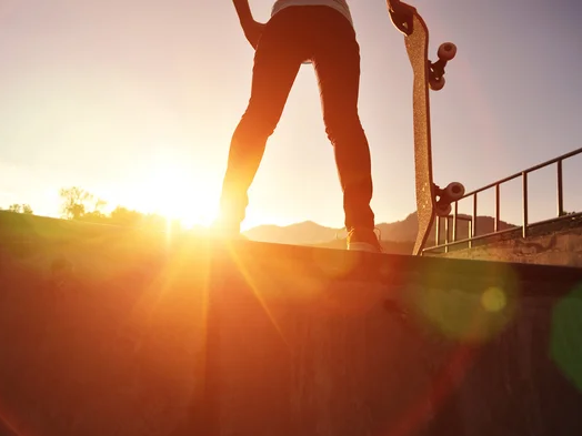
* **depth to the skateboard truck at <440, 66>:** 180.0 cm
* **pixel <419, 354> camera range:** 97.3 cm
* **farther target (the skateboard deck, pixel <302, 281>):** the skateboard deck
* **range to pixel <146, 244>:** 92.3 cm
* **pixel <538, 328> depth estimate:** 101.0 cm
